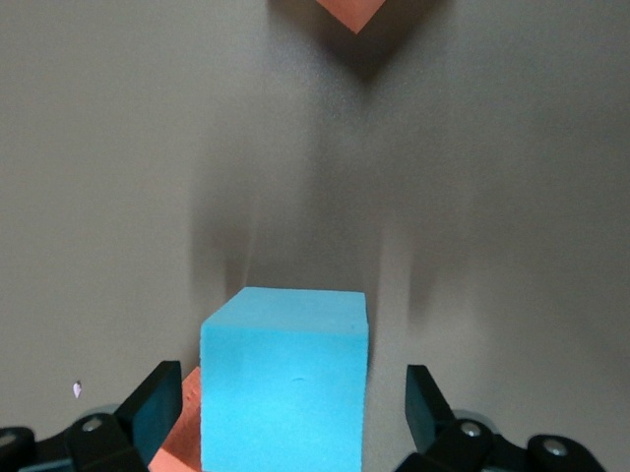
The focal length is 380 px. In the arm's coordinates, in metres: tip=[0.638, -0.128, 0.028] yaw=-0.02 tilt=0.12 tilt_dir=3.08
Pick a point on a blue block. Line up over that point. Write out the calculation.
Blue block: pixel (285, 351)
Going straight down, the gripper lands at: (294, 384)
Gap right in the image ≈ 0.003 m
Gap up in the image ≈ 0.024 m
Image right, in the arm's axes = (cos(yaw), sin(yaw)) = (cos(-0.02), sin(-0.02)) = (1.000, -0.020)
Image up, in the arm's axes = (-sin(yaw), cos(yaw)) = (0.020, 1.000)
Move = gap right × image right + gap up × image up = 0.003 × (1.000, -0.020) + 0.024 × (0.020, 1.000) = (0.003, 0.024) m
New position = tip + move = (0.638, -0.128) + (0.003, 0.024) = (0.641, -0.104) m
Distance to move = √(0.003² + 0.024²) = 0.024 m
Lined up before the move (within 0.02 m)? 0.024 ≥ 0.02, so no
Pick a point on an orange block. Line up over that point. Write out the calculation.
Orange block: pixel (178, 454)
Going straight down, the gripper lands at: (294, 384)
Gap right in the image ≈ -0.043 m
Gap up in the image ≈ -0.021 m
Image right, in the arm's axes = (cos(yaw), sin(yaw)) = (cos(-0.02), sin(-0.02)) = (1.000, -0.020)
Image up, in the arm's axes = (-sin(yaw), cos(yaw)) = (0.020, 1.000)
Move = gap right × image right + gap up × image up = -0.043 × (1.000, -0.020) + (-0.021) × (0.020, 1.000) = (-0.043, -0.020) m
New position = tip + move = (0.638, -0.128) + (-0.043, -0.020) = (0.595, -0.148) m
Distance to move = √((-0.043)² + (-0.020)²) = 0.047 m
Lined up before the move (within 0.02 m)? 0.047 ≥ 0.02, so no
